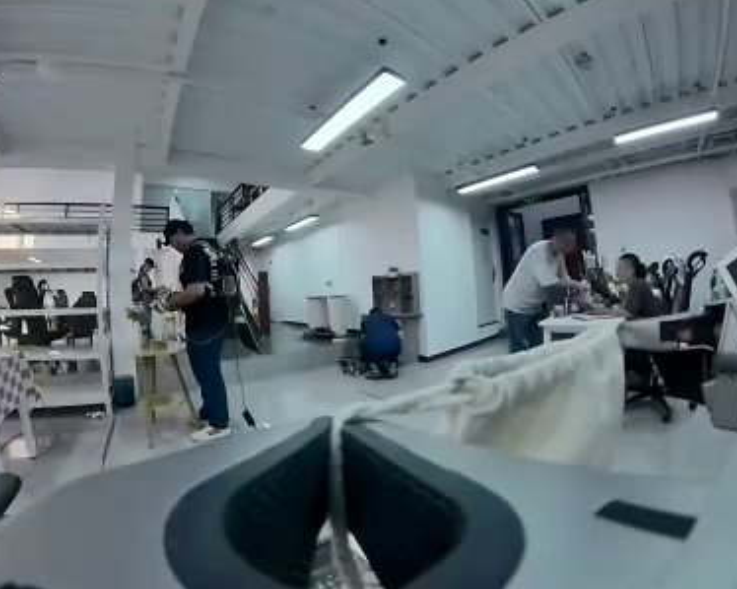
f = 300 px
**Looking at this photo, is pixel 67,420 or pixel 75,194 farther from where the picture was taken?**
pixel 75,194

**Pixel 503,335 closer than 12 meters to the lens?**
Yes

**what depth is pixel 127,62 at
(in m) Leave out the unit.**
1.39

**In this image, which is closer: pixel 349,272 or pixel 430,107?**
pixel 430,107

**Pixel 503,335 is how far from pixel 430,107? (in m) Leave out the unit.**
4.54

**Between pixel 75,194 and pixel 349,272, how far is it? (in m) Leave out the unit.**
6.39

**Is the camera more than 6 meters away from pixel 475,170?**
No

